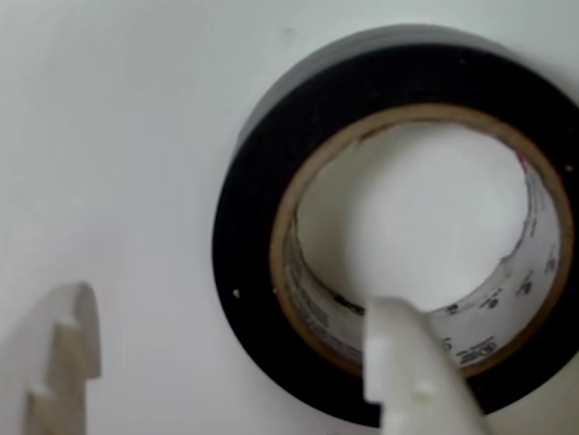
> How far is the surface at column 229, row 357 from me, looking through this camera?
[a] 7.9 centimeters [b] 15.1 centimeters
[b]
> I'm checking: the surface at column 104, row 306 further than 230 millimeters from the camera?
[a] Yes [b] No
[b]
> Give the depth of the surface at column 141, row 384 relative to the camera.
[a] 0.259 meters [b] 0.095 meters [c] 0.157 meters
[c]
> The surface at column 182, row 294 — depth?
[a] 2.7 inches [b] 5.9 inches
[b]
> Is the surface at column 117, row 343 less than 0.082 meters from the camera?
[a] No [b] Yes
[a]
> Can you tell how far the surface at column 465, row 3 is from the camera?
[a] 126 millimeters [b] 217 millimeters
[a]
